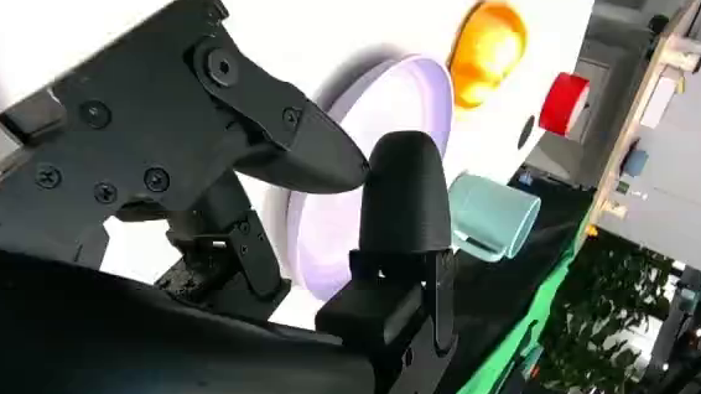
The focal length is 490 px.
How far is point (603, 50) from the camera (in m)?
2.161
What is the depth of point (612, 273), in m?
3.827
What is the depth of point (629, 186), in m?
2.403
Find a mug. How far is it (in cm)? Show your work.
Position in the image: (493, 216)
Edge pixels: (475, 255), (499, 185)
Span in pixels = √((499 − 475)² + (255 − 185)²) = 74 px
Physical span ≈ 8.6 cm
Distance = focal length × physical span / span in pixels = 490 × 8.6 / 74 = 56.9 cm
